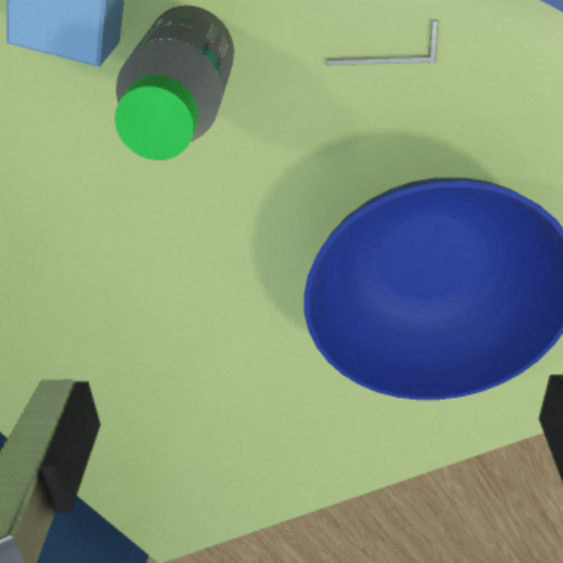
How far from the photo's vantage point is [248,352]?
0.45 m

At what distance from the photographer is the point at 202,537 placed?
1.883 ft

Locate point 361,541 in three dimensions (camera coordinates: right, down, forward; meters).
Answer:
(0.248, 0.801, 2.072)

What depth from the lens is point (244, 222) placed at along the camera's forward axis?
389 mm

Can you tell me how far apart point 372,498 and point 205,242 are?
5.601 feet

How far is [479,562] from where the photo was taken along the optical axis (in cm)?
211.7

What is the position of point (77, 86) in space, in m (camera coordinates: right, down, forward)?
(-0.105, -0.101, 0.346)

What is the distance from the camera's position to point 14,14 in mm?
286

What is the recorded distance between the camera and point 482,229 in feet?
1.25

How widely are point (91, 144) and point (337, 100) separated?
13.6 centimetres

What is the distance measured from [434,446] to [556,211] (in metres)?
0.21

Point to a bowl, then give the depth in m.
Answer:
(441, 288), 0.407 m

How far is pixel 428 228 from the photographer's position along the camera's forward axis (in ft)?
1.25

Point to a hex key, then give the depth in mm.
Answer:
(394, 60), 327 mm

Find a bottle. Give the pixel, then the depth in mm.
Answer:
(173, 82), 255 mm

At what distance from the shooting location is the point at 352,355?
40.1 centimetres
